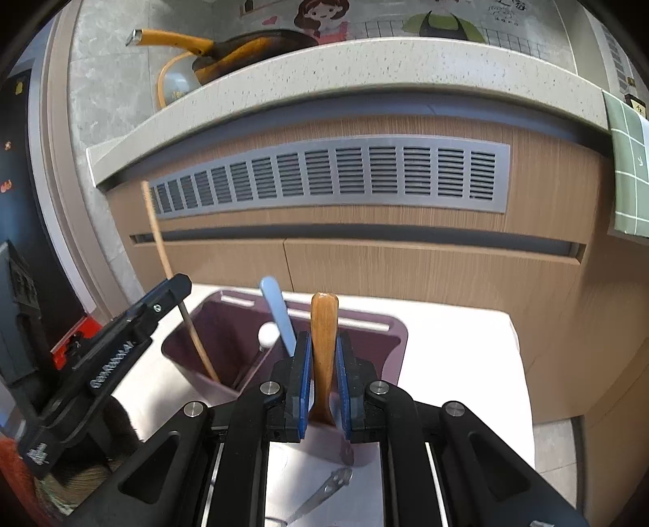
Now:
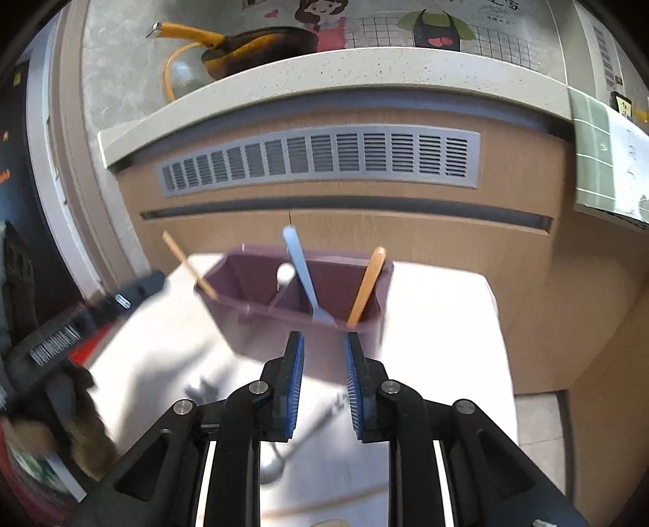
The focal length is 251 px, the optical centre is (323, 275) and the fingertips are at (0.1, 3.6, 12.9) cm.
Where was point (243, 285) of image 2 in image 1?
[225, 336]
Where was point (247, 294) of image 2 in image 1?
[230, 351]
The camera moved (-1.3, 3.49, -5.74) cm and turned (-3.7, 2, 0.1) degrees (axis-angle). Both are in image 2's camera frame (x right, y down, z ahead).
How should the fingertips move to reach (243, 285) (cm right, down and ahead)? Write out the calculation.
In image 1: (225, 336)
Lens distortion: too large to triangulate
Depth ≈ 30.3 cm
Right of the camera ≈ -10.0 cm
Down from the camera ≈ 1.3 cm
From the fingertips = (right, down, depth) - fingertips = (-10.0, 1.3, 30.3) - (0.1, 3.6, 12.9) = (-10.1, -2.3, 17.4) cm
Between the fingers? no
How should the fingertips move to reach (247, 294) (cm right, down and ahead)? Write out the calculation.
In image 1: (230, 351)
Lens distortion: too large to triangulate
Depth ≈ 31.1 cm
Right of the camera ≈ -9.7 cm
Down from the camera ≈ 2.4 cm
From the fingertips = (right, down, depth) - fingertips = (-9.7, 2.4, 31.1) - (0.1, 3.6, 12.9) = (-9.8, -1.2, 18.2) cm
Between the fingers? no
